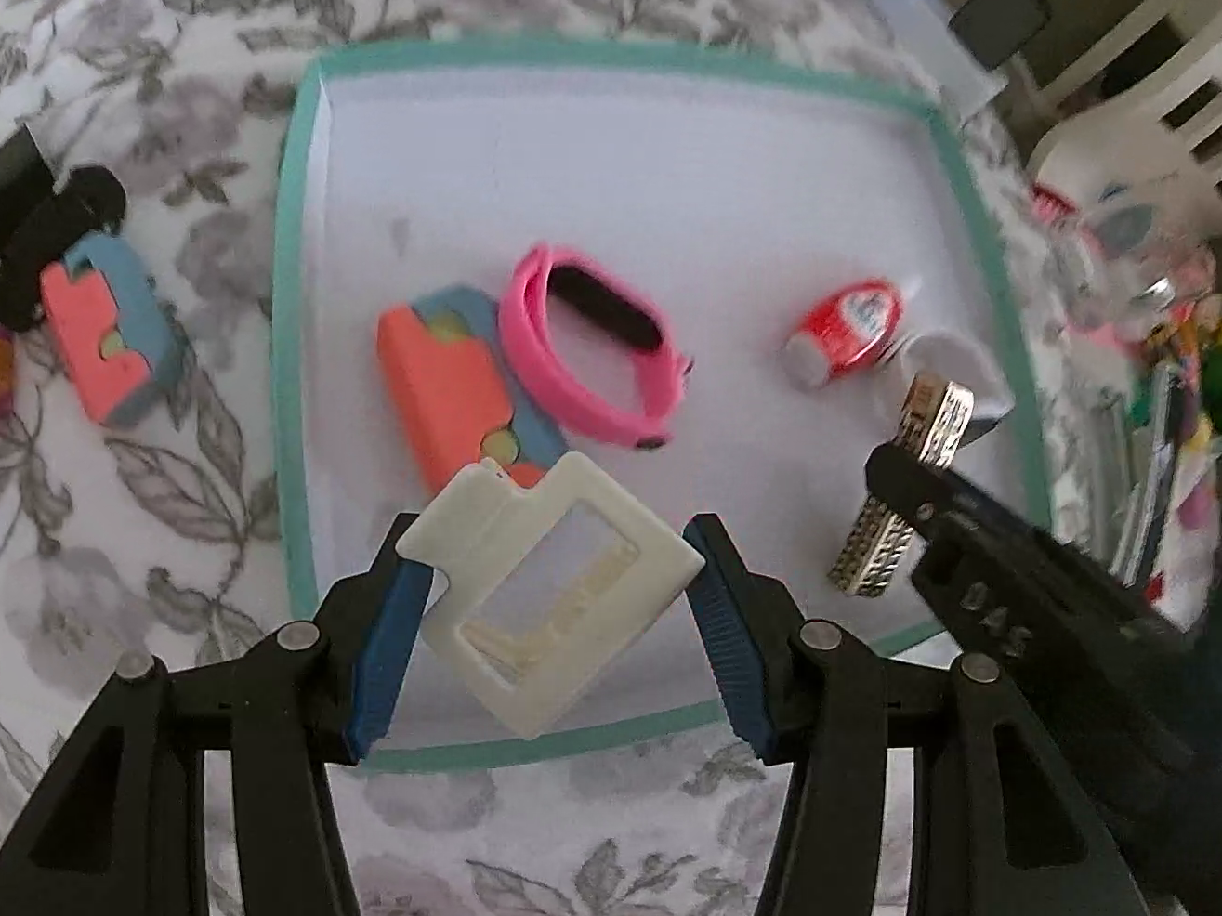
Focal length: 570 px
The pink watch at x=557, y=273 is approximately 2.3 inches in width.
